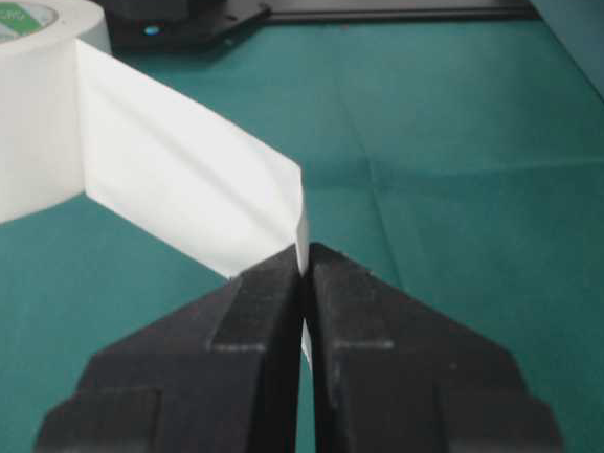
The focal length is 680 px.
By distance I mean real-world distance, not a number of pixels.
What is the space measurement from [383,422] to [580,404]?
32.3cm

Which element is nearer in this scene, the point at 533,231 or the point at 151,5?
the point at 533,231

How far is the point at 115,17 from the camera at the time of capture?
0.621m

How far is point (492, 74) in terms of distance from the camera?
60.7 cm

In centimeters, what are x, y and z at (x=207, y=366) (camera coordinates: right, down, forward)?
(-1.1, 1.6, 7.6)

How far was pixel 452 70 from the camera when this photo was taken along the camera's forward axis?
608mm

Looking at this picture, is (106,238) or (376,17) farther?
(376,17)

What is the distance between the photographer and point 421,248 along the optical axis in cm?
43.7

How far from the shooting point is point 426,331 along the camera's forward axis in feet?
0.298

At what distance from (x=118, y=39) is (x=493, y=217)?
13.86 inches

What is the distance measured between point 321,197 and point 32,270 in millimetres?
190

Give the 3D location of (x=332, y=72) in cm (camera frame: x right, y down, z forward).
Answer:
(2.6, -13.3, 59.2)

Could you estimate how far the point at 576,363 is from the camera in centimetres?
37.2

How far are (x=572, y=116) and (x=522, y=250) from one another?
0.595ft

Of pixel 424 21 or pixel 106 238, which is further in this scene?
pixel 424 21

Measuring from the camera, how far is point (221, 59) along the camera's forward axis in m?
0.596

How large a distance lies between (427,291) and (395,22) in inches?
13.94

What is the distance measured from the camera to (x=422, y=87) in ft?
1.912

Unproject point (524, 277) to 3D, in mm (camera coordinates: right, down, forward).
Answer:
(139, 32, 422)

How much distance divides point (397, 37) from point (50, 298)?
1.355 ft

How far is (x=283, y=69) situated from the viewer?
59.0 cm
